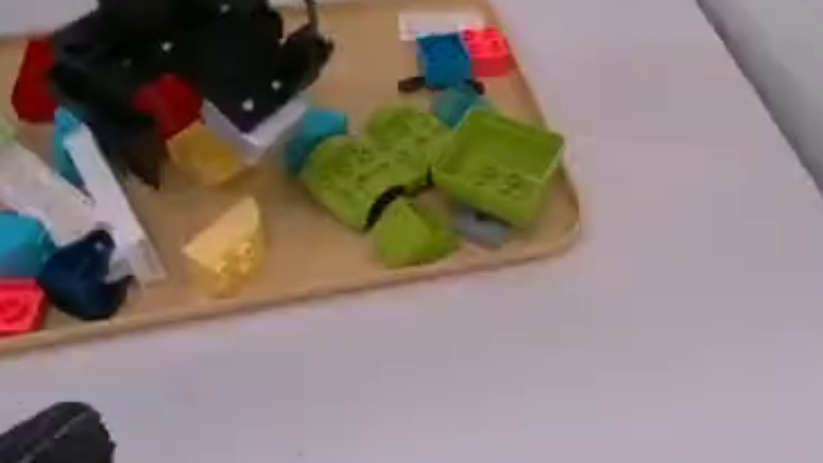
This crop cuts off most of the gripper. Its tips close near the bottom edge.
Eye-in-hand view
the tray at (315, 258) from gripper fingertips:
44cm
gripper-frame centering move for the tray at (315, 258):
left by 12cm / down by 22cm
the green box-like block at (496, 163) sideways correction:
left by 2cm
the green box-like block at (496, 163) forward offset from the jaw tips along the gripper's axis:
41cm
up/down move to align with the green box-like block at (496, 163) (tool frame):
down by 19cm
